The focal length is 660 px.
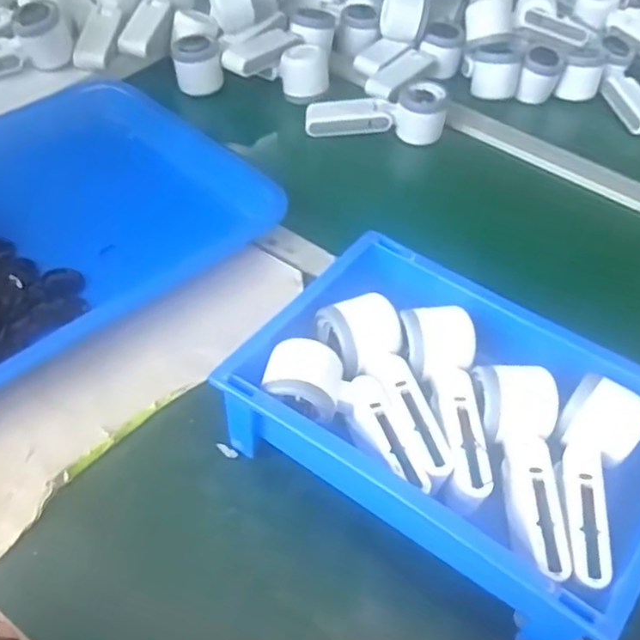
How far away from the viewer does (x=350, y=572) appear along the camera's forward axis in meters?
0.46

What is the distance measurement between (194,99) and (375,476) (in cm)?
61.3

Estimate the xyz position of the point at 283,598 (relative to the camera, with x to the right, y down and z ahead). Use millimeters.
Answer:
(-26, 200, 445)

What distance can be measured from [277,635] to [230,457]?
14.7cm

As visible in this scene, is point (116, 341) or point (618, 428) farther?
point (116, 341)

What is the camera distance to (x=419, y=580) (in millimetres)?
458

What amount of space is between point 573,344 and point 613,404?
0.210ft

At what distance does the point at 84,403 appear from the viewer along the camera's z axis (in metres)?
0.53

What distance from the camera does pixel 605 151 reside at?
94.4 centimetres

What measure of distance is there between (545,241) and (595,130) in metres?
0.25

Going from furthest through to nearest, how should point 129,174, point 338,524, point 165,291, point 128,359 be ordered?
point 129,174
point 165,291
point 128,359
point 338,524

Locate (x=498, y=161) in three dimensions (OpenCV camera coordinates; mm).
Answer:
(209, -178, 823)

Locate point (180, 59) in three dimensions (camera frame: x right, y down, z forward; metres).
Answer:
(-0.174, -0.313, 0.872)

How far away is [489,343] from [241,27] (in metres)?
0.60

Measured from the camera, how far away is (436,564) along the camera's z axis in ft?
1.52

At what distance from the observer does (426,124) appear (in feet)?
2.80

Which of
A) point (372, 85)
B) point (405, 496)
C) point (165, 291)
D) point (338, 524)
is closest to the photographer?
point (405, 496)

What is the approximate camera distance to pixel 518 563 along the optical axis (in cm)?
38.8

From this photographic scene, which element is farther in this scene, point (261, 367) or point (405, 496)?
point (261, 367)

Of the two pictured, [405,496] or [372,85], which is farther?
[372,85]

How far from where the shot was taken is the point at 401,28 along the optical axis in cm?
94.6

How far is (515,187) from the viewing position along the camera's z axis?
0.80 metres

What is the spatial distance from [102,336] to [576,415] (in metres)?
0.39
